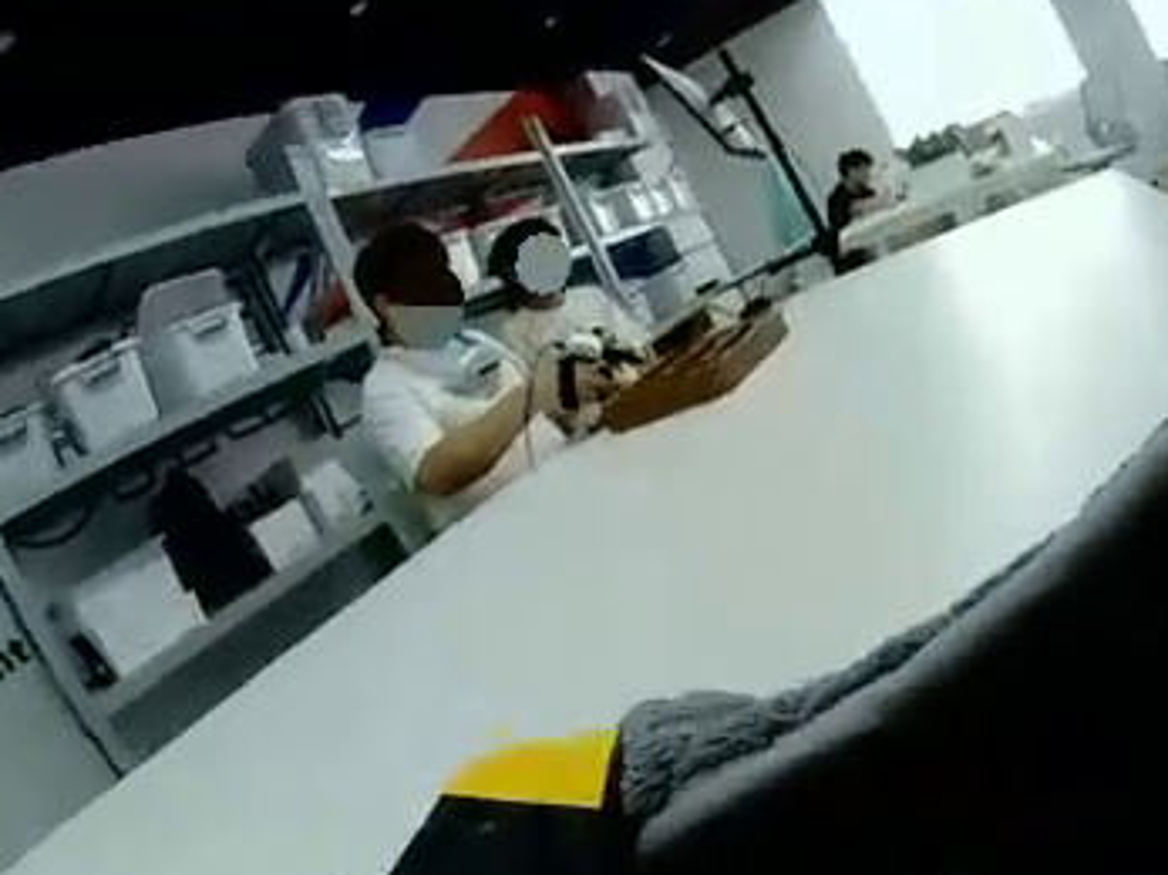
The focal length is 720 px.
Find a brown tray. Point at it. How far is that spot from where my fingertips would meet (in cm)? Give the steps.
Where the fingertips would meet: pixel (617, 686), depth ≈ 12.4 cm
Brown tray: pixel (728, 355), depth ≈ 115.0 cm
Forward = object depth - fingertip depth = 115.0 - 12.4 = 102.6 cm
Right of the fingertips ≈ 15.9 cm
Down from the fingertips ≈ -14.2 cm
Straight-line distance = sqrt(forward^2 + right^2 + down^2) = sqrt(102.6^2 + 15.9^2 + (-14.2)^2) = 104.8 cm
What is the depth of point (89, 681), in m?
1.644
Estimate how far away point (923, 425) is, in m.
0.585
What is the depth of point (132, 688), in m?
1.493
